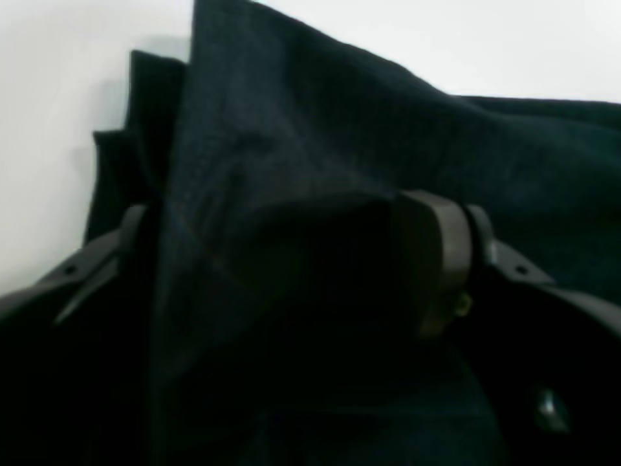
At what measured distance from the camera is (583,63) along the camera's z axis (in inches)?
6.31

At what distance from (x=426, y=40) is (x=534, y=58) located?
0.163 feet

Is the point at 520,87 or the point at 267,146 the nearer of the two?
the point at 267,146

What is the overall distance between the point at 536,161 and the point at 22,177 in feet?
0.621

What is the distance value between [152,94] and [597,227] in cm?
16.0

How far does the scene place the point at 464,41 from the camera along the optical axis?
15.7 centimetres

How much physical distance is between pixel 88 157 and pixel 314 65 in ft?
0.305

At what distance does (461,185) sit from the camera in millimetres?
123

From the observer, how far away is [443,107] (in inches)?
4.73

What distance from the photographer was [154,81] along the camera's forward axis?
4.42 inches

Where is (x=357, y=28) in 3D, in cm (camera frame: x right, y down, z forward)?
(2.0, -8.9, 15.4)

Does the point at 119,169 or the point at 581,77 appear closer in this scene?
the point at 119,169

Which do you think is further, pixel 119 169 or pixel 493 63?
pixel 493 63

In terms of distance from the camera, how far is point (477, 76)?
0.508ft

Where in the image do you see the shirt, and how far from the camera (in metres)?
[283,162], 0.115 metres

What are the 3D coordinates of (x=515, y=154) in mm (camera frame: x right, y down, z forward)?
(71, -27, 124)

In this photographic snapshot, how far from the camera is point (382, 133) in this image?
0.396 feet

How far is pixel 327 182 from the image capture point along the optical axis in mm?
116
